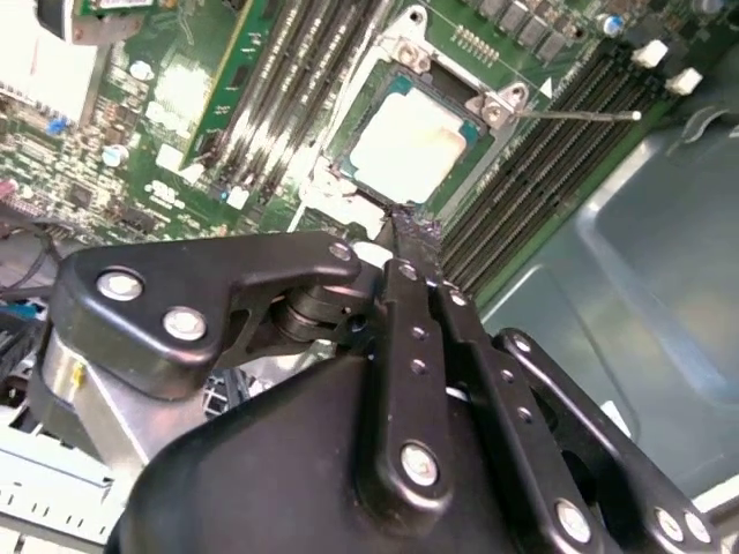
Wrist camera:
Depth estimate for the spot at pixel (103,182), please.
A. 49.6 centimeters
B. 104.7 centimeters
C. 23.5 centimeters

C

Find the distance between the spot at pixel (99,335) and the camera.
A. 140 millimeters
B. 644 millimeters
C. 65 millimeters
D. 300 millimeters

C

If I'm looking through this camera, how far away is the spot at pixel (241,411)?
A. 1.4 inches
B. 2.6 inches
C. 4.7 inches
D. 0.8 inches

B

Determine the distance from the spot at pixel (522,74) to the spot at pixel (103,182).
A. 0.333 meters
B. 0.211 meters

B

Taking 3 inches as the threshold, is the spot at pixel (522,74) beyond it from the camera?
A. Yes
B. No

A

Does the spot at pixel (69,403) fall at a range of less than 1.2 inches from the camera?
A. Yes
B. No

B

